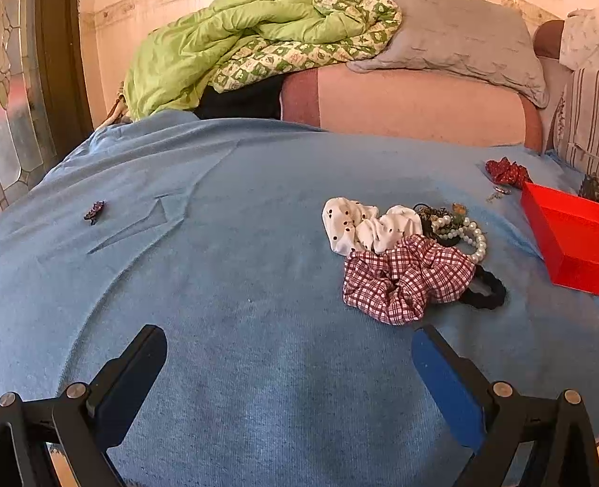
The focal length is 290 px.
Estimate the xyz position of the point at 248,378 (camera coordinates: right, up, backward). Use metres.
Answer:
(-0.030, -0.082, -0.161)

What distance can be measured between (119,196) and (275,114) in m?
0.513

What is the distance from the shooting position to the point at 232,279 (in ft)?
0.770

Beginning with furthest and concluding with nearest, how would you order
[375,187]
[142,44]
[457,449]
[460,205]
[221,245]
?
[142,44]
[375,187]
[460,205]
[221,245]
[457,449]

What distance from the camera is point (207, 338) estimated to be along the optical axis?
0.184 meters

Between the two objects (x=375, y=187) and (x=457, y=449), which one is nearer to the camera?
(x=457, y=449)

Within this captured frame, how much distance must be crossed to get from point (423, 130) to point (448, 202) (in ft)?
1.353

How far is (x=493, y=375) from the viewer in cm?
14.7

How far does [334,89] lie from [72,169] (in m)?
0.650

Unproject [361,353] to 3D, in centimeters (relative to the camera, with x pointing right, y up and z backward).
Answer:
(4.0, -7.1, -17.4)

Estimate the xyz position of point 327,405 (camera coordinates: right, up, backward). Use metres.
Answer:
(0.016, -0.092, -0.146)

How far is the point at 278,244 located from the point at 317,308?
0.291 ft

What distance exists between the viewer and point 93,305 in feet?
0.649

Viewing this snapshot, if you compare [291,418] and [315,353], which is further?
[315,353]

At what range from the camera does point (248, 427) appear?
134 millimetres

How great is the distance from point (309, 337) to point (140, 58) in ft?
3.037

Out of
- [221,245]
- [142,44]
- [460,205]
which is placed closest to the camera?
[221,245]

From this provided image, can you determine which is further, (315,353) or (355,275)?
(355,275)

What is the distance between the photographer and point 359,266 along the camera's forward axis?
0.686 ft

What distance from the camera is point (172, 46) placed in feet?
2.042

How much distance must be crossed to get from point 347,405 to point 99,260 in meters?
0.267

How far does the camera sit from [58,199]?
356mm

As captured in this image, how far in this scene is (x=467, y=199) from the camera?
0.358 metres
